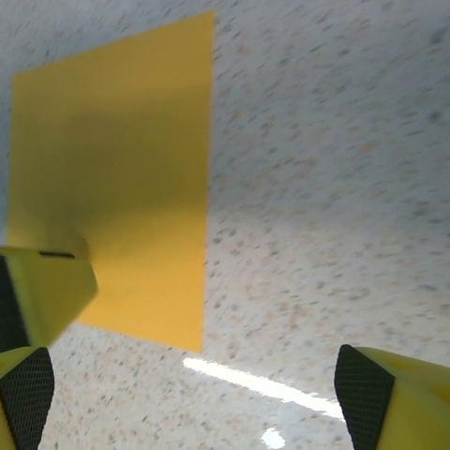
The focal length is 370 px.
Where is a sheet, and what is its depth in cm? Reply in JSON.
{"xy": [133, 178], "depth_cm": 23.0}
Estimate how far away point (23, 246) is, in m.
0.290
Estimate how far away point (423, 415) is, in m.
0.060
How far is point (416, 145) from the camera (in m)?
0.149
